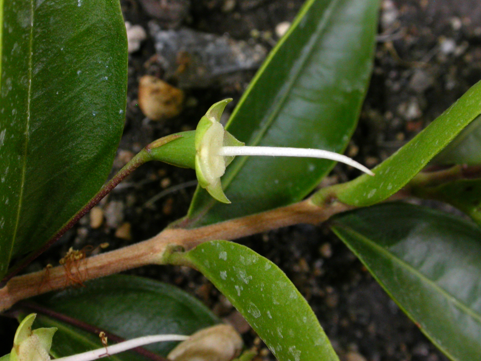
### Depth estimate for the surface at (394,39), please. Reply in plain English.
The z-distance from the camera to the surface at (394,39) is 15.4cm.

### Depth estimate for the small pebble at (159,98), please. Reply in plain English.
The z-distance from the camera to the small pebble at (159,98) is 13.4cm.

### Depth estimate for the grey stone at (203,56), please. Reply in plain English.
The z-distance from the camera to the grey stone at (203,56) is 13.8cm.

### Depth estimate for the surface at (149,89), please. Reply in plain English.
The z-distance from the camera to the surface at (149,89) is 13.5cm.

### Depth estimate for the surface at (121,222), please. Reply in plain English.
The z-distance from the camera to the surface at (121,222) is 13.4cm.

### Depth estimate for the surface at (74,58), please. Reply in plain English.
The z-distance from the camera to the surface at (74,58) is 9.1cm.

